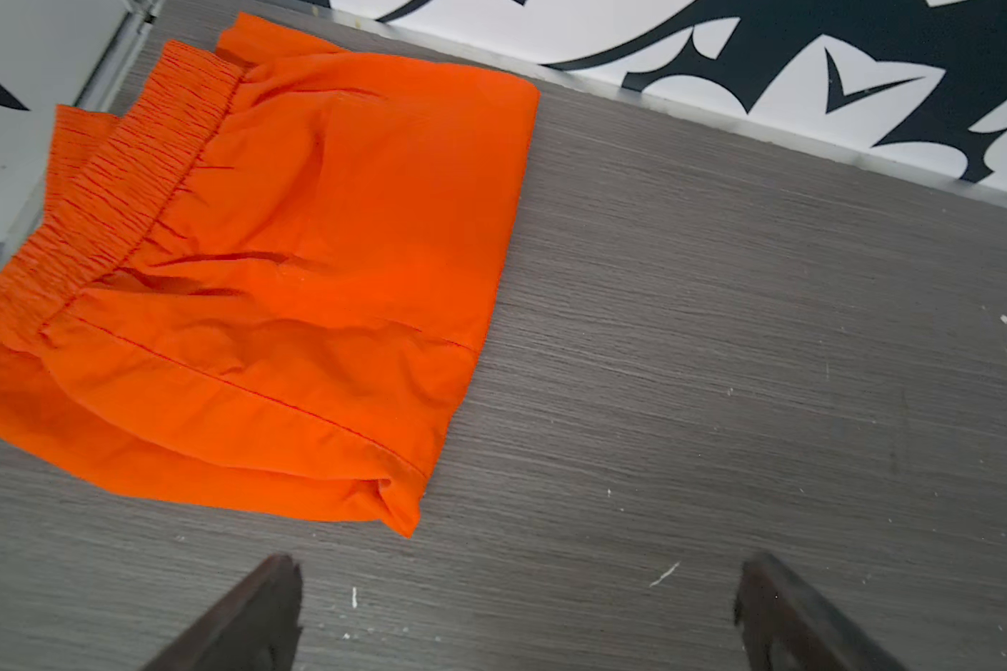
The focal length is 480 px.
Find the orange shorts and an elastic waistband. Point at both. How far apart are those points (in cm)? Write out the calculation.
Orange shorts: at (234, 316), depth: about 28.4 cm
Elastic waistband: at (106, 209), depth: about 28.6 cm
Gap across the image: about 9.8 cm
Depth gap = 28.6 - 28.4 = 0.2 cm
Total distance = sqrt(gap across the image^2 + depth gap^2) = sqrt(9.8^2 + 0.2^2) = 9.8 cm
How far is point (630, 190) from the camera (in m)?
0.386
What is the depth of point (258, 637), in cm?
8.5
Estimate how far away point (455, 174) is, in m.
0.336
